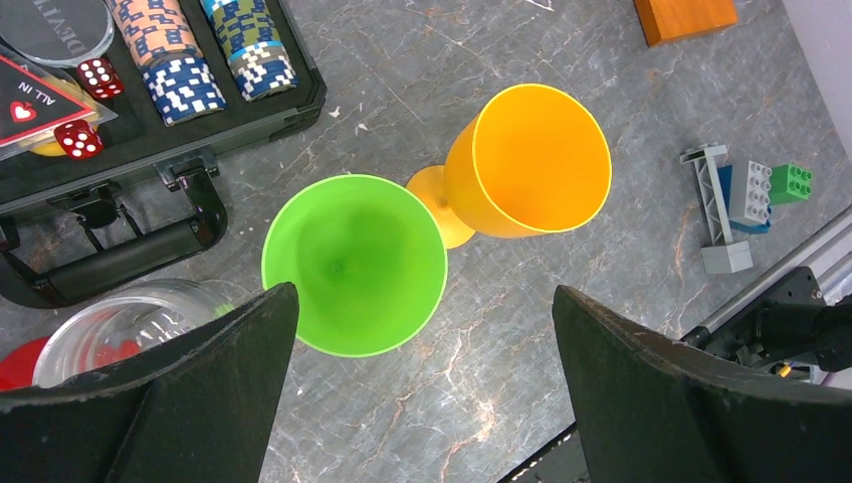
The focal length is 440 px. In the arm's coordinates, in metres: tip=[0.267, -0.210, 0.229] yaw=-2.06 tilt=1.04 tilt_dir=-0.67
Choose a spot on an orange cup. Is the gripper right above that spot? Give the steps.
Orange cup: at (518, 185)
Where the gripper would land: (374, 298)
Error right in the image ≈ 0.104 m
Error up in the image ≈ 0.078 m
Image right, in the arm's axes = (cos(yaw), sin(yaw)) = (cos(-2.06), sin(-2.06)) = (-0.470, -0.883)
Image up, in the arm's axes = (-sin(yaw), cos(yaw)) = (0.883, -0.470)
Move = error right * image right + error up * image up = 0.104 * (-0.470, -0.883) + 0.078 * (0.883, -0.470) = (0.020, -0.128) m
Goal = tip + move = (0.267, -0.210) + (0.020, -0.128) = (0.287, -0.338) m
Length of the move = sqrt(0.020^2 + (-0.128)^2) = 0.130 m
Lined up (within 0.02 m)? 0.130 >= 0.02, so no
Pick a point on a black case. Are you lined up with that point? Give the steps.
Black case: at (149, 150)
Where the gripper would land: (374, 298)
Error right in the image ≈ -0.136 m
Error up in the image ≈ 0.093 m
Image right, in the arm's axes = (cos(yaw), sin(yaw)) = (cos(-2.06), sin(-2.06)) = (-0.470, -0.883)
Image up, in the arm's axes = (-sin(yaw), cos(yaw)) = (0.883, -0.470)
Move = error right * image right + error up * image up = -0.136 * (-0.470, -0.883) + 0.093 * (0.883, -0.470) = (0.146, 0.076) m
Goal = tip + move = (0.267, -0.210) + (0.146, 0.076) = (0.413, -0.134) m
Length of the move = sqrt(0.146^2 + 0.076^2) = 0.165 m
Lined up (within 0.02 m)? 0.165 >= 0.02, so no
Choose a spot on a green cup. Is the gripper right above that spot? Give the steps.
Green cup: at (353, 246)
Where the gripper would land: (374, 298)
Error right in the image ≈ -0.009 m
Error up in the image ≈ 0.034 m
Image right, in the arm's axes = (cos(yaw), sin(yaw)) = (cos(-2.06), sin(-2.06)) = (-0.470, -0.883)
Image up, in the arm's axes = (-sin(yaw), cos(yaw)) = (0.883, -0.470)
Move = error right * image right + error up * image up = -0.009 * (-0.470, -0.883) + 0.034 * (0.883, -0.470) = (0.034, -0.008) m
Goal = tip + move = (0.267, -0.210) + (0.034, -0.008) = (0.301, -0.218) m
Length of the move = sqrt(0.034^2 + (-0.008)^2) = 0.035 m
Lined up (within 0.02 m)? 0.035 >= 0.02, so no
